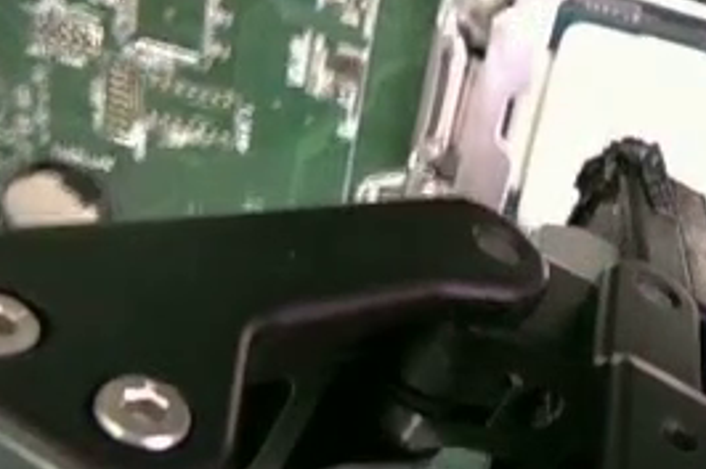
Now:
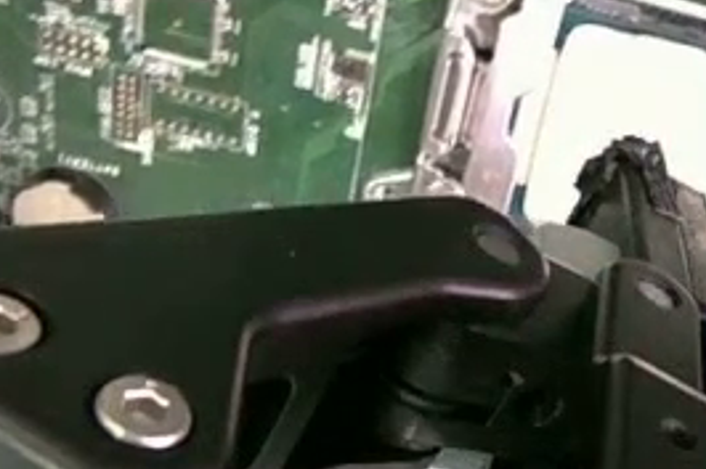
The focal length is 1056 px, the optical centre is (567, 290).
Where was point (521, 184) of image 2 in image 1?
[515, 188]
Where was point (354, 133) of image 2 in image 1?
[346, 132]
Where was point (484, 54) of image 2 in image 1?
[477, 51]
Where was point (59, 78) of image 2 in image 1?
[53, 68]
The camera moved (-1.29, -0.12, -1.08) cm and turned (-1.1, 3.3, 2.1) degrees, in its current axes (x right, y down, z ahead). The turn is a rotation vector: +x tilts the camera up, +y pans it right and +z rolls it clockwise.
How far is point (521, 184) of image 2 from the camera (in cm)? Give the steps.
In image 1: (515, 188)
Lens distortion: small
With the camera's turn undone = (515, 188) rotated by (1.1, -3.3, -2.1) degrees = (450, 170)
Disparity in x = 450 - 521 = -71 px
Pixels from centre = 450 - 567 = -117 px
Depth = (focal length * move right - pixels from centre * move ahead) / disparity = (1056 * (-1.29) - (-117) * (-1.08)) / (-71) = (-1362.24 - 126.36) / (-71) = -1488.6 / (-71) = 21.0 cm
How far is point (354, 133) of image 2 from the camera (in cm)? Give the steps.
In image 1: (346, 132)
Lens distortion: small
With the camera's turn undone = (346, 132) rotated by (1.1, -3.3, -2.1) degrees = (275, 118)
Disparity in x = 275 - 354 = -79 px
Pixels from centre = 275 - 567 = -292 px
Depth = (focal length * move right - pixels from centre * move ahead) / disparity = (1056 * (-1.29) - (-292) * (-1.08)) / (-79) = (-1362.24 - 315.36) / (-79) = -1677.6 / (-79) = 21.2 cm
